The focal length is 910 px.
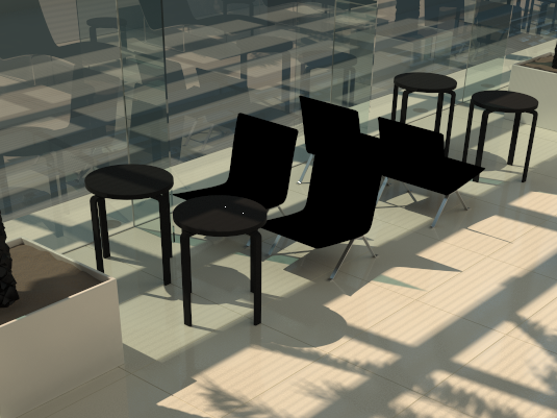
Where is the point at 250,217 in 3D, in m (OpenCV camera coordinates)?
(-0.20, 0.07, 6.72)

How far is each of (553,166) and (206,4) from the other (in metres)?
4.23

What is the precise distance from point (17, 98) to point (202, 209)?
5.43 ft

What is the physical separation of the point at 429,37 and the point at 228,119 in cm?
345

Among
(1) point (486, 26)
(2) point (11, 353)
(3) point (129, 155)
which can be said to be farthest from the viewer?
(1) point (486, 26)

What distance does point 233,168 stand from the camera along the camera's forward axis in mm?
8749

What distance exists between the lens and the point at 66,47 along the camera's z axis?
7.50m

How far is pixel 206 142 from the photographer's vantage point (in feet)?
29.3

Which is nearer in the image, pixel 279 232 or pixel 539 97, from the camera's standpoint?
pixel 279 232

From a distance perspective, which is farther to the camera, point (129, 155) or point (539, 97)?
point (539, 97)

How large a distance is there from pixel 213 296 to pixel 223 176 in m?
2.22

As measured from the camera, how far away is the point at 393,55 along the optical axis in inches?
432

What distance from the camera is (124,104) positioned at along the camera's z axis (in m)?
8.07

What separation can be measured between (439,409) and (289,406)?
39.0 inches

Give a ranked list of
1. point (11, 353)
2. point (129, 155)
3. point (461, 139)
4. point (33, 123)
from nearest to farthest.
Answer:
point (11, 353) → point (33, 123) → point (129, 155) → point (461, 139)

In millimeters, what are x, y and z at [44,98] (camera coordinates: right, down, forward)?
(-1789, -804, 7441)

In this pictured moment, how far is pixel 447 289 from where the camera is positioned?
7.46 metres

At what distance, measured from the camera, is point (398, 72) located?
11.1 metres

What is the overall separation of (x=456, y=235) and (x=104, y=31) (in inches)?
136

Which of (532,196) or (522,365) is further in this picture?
(532,196)

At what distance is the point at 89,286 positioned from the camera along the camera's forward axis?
6.06 metres

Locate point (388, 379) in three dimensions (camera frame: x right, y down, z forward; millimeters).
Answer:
(757, 1147, 6149)

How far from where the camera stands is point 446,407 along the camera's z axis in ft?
19.2
